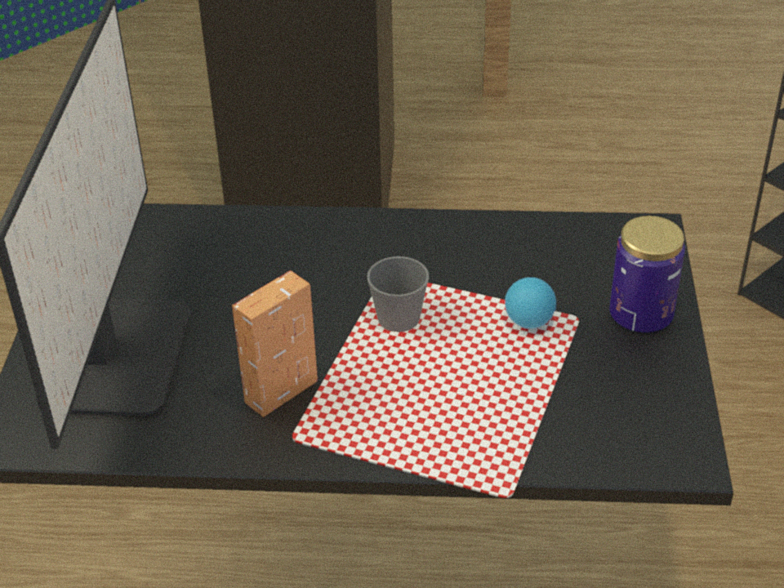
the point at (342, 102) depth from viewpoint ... 2.93 m
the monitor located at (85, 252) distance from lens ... 1.58 m
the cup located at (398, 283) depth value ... 1.80 m
